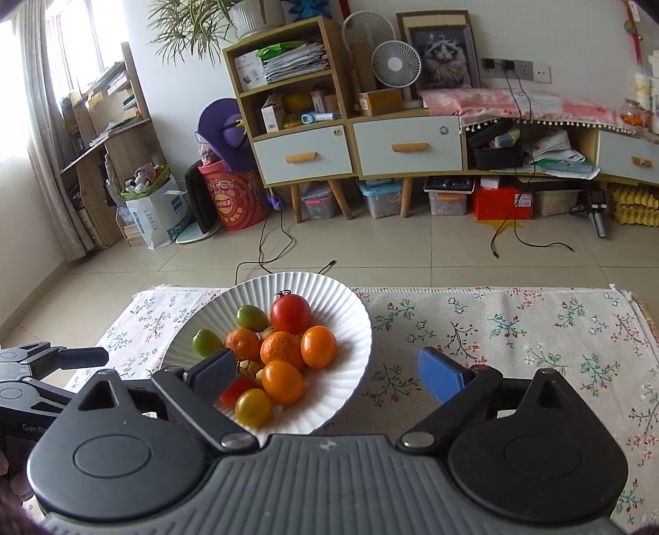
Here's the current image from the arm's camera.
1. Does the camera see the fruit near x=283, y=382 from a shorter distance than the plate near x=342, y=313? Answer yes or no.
Yes.
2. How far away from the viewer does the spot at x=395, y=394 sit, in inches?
9.3 in.
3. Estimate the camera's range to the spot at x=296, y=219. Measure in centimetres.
124.0 cm.
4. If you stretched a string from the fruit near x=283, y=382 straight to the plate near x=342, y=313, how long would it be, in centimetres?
8.7 cm.
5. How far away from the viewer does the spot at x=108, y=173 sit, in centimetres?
125.7 cm.
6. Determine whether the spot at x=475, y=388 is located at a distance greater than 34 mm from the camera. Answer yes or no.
Yes.
